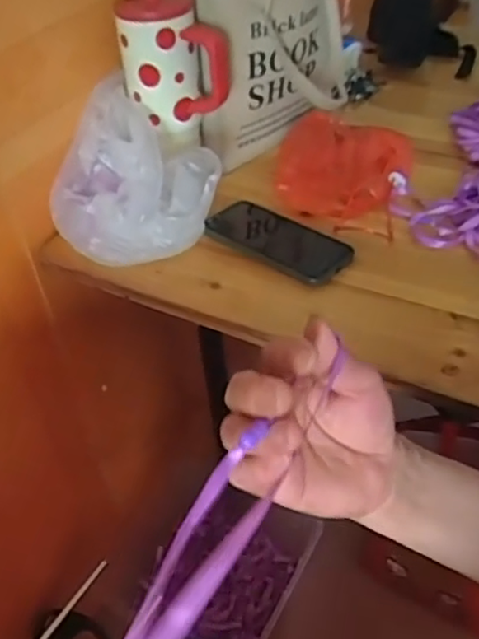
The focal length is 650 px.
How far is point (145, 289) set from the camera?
702 millimetres

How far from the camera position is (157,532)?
4.018 feet

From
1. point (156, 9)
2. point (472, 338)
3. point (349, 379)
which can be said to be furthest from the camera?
point (156, 9)

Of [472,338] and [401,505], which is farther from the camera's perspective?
[472,338]

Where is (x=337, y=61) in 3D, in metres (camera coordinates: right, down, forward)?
(0.142, -0.375, 0.948)

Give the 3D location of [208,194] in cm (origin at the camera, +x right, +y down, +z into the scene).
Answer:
(-3.3, -13.3, 69.6)

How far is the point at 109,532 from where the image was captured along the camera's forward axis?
114.8 cm

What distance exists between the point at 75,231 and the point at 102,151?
9.9 cm

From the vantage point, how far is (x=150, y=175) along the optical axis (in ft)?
2.283

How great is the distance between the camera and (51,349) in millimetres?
880

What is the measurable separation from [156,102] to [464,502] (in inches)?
22.04

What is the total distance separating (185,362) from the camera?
52.56 inches

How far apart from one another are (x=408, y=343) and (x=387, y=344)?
1.9cm

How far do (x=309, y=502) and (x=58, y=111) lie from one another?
1.847ft

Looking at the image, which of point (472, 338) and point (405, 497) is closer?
point (405, 497)

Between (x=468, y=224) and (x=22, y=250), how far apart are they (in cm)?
50.8

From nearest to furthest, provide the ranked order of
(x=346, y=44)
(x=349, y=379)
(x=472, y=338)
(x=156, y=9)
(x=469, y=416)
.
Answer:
(x=349, y=379), (x=469, y=416), (x=472, y=338), (x=156, y=9), (x=346, y=44)

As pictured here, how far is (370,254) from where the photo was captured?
70.3cm

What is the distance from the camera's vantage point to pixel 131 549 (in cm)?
118.0

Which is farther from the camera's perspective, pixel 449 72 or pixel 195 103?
pixel 449 72

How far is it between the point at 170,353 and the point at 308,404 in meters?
0.976

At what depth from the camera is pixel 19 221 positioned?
743mm

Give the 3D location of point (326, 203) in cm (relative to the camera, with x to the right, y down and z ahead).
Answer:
(10.5, -14.0, 78.9)
